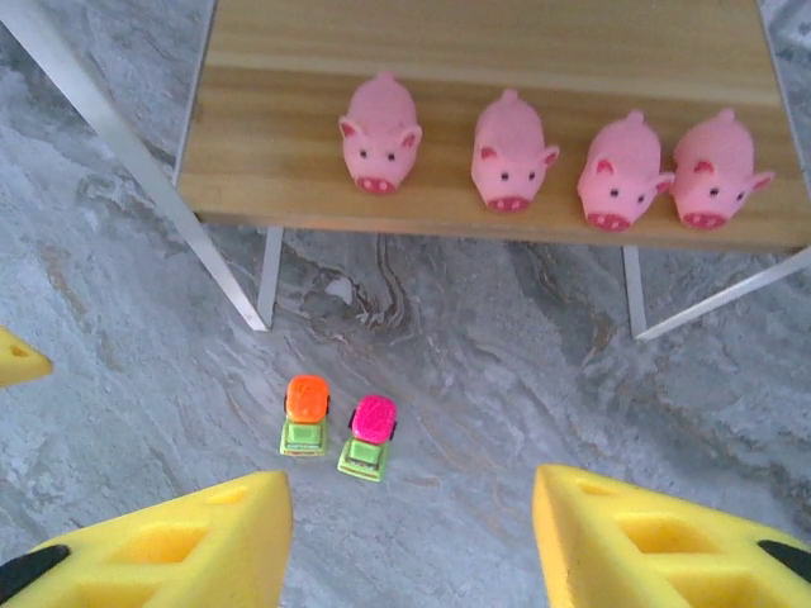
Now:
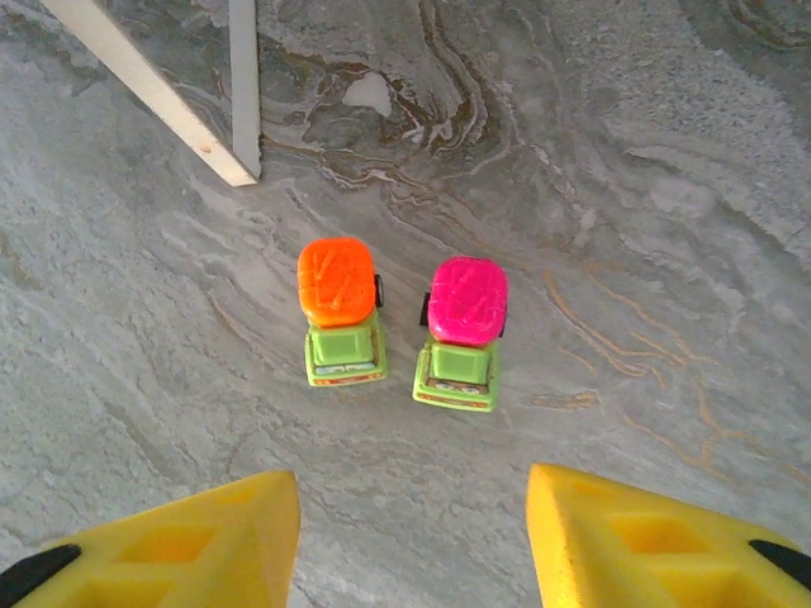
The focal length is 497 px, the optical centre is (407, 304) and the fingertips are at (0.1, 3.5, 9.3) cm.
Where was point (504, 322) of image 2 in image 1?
[393, 432]
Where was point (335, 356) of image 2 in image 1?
[299, 439]
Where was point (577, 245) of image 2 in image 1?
[441, 394]
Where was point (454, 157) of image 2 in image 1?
[382, 334]
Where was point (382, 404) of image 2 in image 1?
[318, 470]
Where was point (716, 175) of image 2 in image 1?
[520, 366]
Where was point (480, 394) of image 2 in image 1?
[374, 470]
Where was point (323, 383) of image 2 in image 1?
[288, 453]
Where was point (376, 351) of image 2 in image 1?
[322, 439]
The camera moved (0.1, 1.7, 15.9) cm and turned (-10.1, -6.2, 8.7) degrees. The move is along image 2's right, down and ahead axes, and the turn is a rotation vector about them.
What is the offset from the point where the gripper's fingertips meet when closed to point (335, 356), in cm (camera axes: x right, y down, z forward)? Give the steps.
Same point in image 1: (299, 439)
Lens distortion: small
Without the rotation = (299, 439) rotated by (10.1, 6.2, -8.7) degrees = (371, 357)
Parallax in x = 371 − 335 = 36 px
Pixels from centre = 371 − 407 = -36 px
Depth = (focal length × move right − pixels from centre × move ahead) / parallax = (497 × 0.1 − (-36) × 15.9) / 36 = (49.7 − (-572.4)) / 36 = 622.1 / 36 = 17.3 cm
Right of the camera = (x − centre x) × depth / focal length = (335 − 407) × 17.3 / 497 = -2.5 cm
Down from the camera = (y − centre y) × depth / focal length = (356 − 304) × 17.3 / 497 = 1.8 cm
Offset = (right, down, depth) − fingertips = (-2.5, 1.8, 17.3) − (0.1, 3.5, 9.3) = (-2.6, -1.7, 8.0) cm
If I closed now, would that point be between the fingertips? no
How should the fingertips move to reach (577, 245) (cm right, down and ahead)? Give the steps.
Same point in image 1: (441, 394)
Lens distortion: small
Without the rotation = (441, 394) rotated by (10.1, 6.2, -8.7) degrees = (501, 296)
Parallax in x = 501 − 577 = -76 px
Pixels from centre = 501 − 407 = 94 px
Depth = (focal length × move right − pixels from centre × move ahead) / parallax = (497 × 0.1 − 94 × 15.9) / (-76) = (49.7 − 1494.6) / (-76) = -1444.9 / (-76) = 19.0 cm
Right of the camera = (x − centre x) × depth / focal length = (577 − 407) × 19.0 / 497 = 6.5 cm
Down from the camera = (y − centre y) × depth / focal length = (245 − 304) × 19.0 / 497 = -2.3 cm
Offset = (right, down, depth) − fingertips = (6.5, -2.3, 19.0) − (0.1, 3.5, 9.3) = (6.4, -5.8, 9.7) cm
If I closed now, would that point be between the fingertips? no
